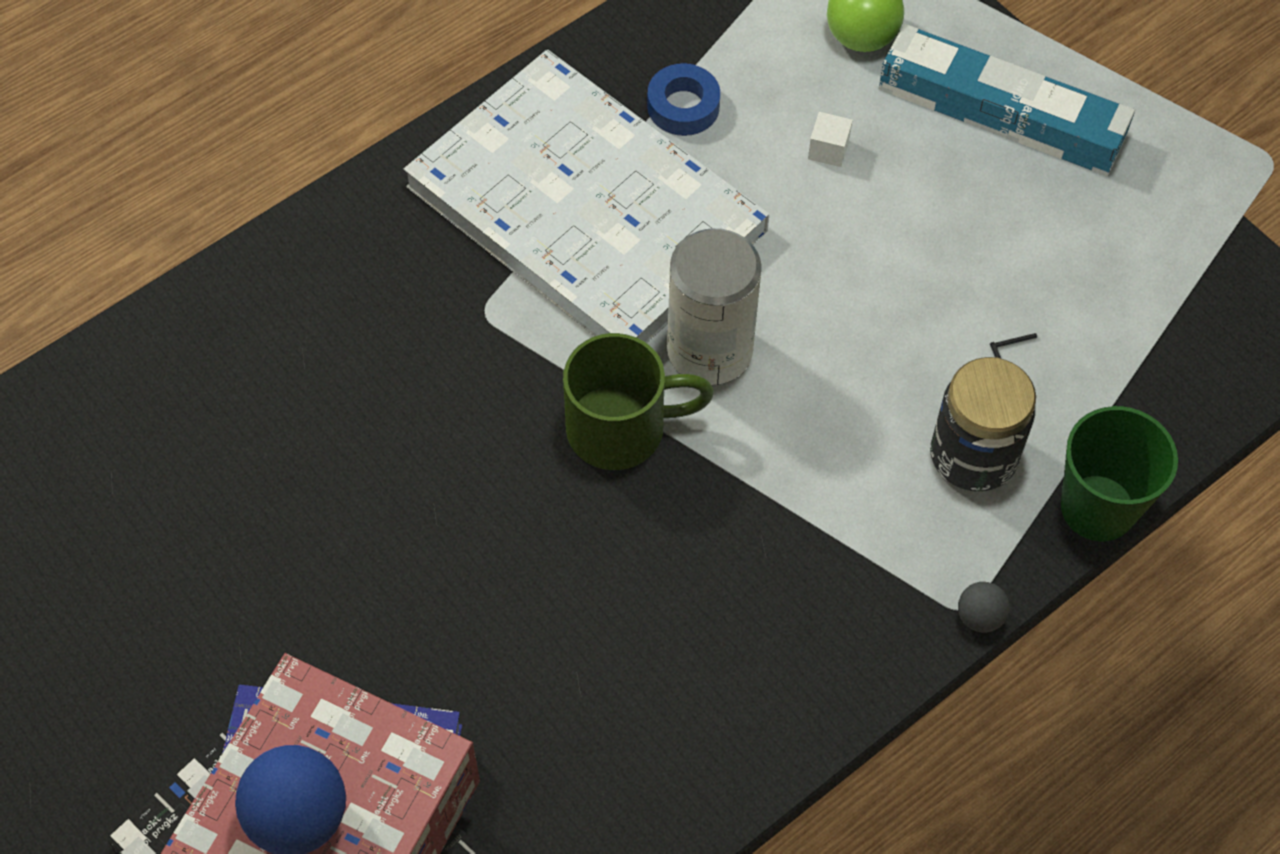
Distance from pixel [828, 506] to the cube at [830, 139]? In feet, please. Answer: 1.0
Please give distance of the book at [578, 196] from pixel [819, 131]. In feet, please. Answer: 0.7
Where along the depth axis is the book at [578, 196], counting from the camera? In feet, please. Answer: 5.3
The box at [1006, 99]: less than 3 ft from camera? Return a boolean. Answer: false
